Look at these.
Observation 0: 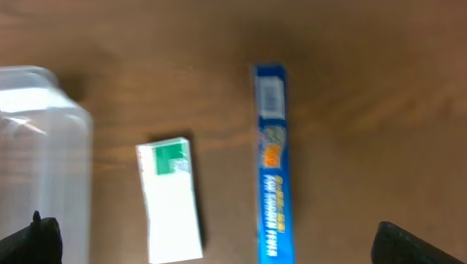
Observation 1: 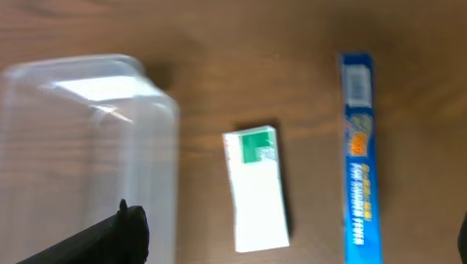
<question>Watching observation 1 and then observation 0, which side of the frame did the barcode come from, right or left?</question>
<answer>right</answer>
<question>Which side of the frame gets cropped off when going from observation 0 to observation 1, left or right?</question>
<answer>right</answer>
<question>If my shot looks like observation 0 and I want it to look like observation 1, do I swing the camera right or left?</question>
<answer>left</answer>
